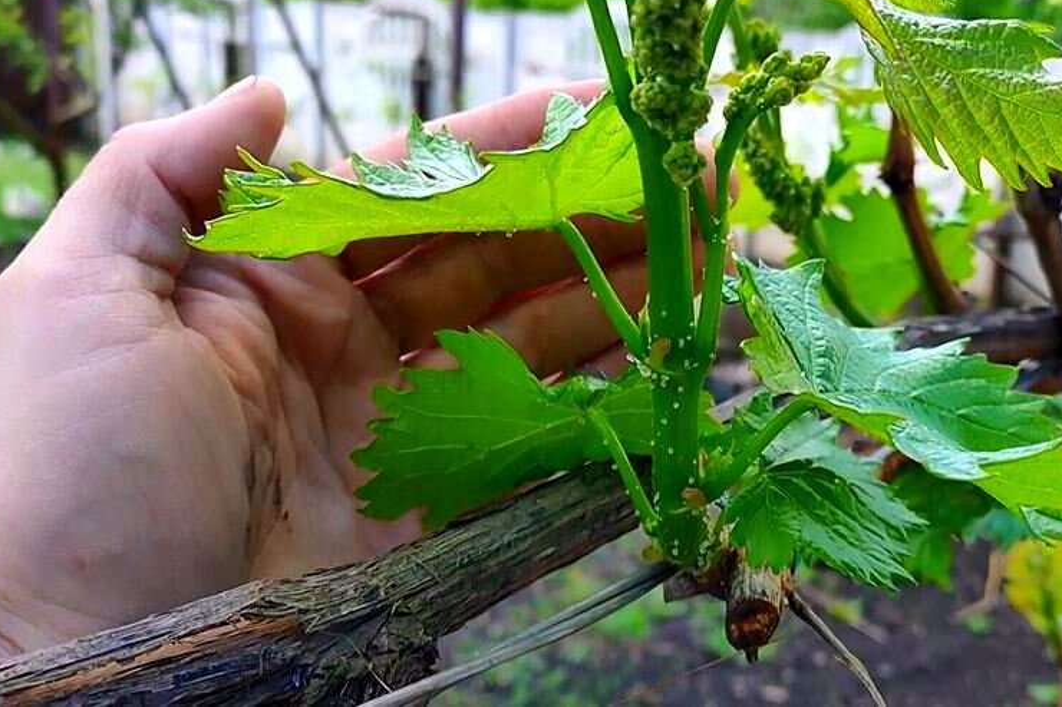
is the green vine stem near (718, 241) further away than 10 inches from cam
Yes.
If I'm looking through this camera, how far away is the young grape leaf near (436, 190) in inches?
The young grape leaf near (436, 190) sits about 13.5 inches away.
How much is the distance from the young grape leaf near (436, 190) to the green vine stem near (718, 241) in inches?
roughly 2.6 inches
Quick one: the spot at (513, 545) nearer the lens than the spot at (187, 154)?
Yes.
Not the pixel distance, the real one: how far is the spot at (15, 590) from the spot at (447, 476) in inches?
~4.4 inches
Has the spot at (447, 476) got more than 30 inches of space between it and the camera?
No.
In this picture, how far from the camera is the spot at (15, 590) in inches?
Close to 16.0 inches.
Estimate the true distance between the spot at (513, 545) and the spot at (187, 154). [inches]
It's about 6.2 inches.
